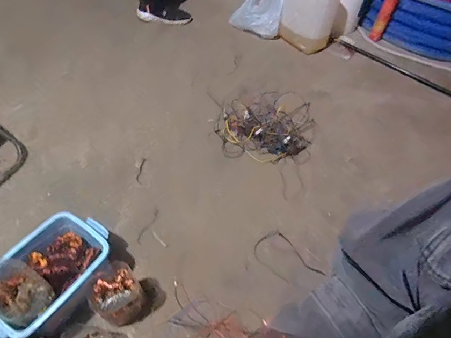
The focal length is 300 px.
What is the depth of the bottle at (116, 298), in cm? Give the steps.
Endpoints: (101, 270), (132, 322)
Real span ≈ 15.7 cm
Apparent span = √((132 − 101)² + (322 − 270)²) = 61 px
Distance from the camera = focal length × real span / apparent span = 300 × 15.7 / 61 = 77.2 cm
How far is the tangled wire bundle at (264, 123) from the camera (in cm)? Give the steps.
Endpoints: (214, 127), (314, 127)
Real span ≈ 39.8 cm
Apparent span = 314 − 214 = 100 px
Distance from the camera = focal length × real span / apparent span = 300 × 39.8 / 100 = 119.4 cm
